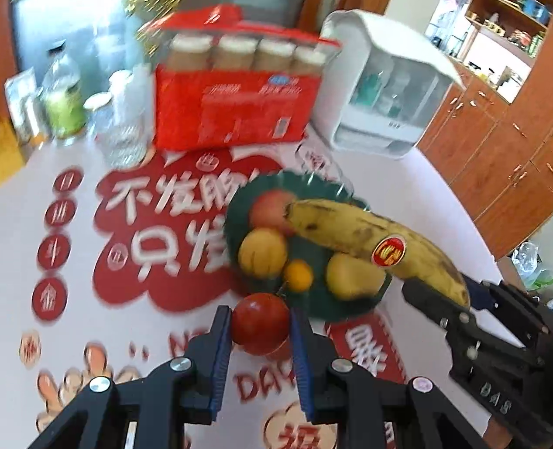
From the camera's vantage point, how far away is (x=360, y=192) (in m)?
0.480

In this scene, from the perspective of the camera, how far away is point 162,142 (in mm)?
395

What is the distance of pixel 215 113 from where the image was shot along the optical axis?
1.248 feet

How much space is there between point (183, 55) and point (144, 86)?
0.116m

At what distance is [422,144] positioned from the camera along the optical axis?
190.3 centimetres

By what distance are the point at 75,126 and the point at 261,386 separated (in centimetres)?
51.3

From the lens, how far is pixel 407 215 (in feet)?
1.573

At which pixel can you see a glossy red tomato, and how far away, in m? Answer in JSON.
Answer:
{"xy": [260, 323], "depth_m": 0.106}

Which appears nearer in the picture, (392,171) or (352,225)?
(352,225)

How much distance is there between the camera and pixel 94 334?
22.0 cm

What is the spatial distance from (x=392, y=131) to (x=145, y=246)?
49.5 cm

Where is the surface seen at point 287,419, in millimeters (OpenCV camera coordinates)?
(16, 199, 223)

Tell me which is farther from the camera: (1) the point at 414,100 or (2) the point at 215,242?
(1) the point at 414,100

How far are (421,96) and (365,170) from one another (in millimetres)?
216

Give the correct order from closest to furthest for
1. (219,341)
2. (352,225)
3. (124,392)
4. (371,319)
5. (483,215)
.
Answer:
(124,392) → (219,341) → (352,225) → (371,319) → (483,215)

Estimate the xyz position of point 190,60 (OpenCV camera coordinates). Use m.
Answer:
(-0.110, -0.224, 0.299)

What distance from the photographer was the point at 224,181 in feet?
1.327

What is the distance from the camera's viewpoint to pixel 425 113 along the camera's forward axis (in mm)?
494
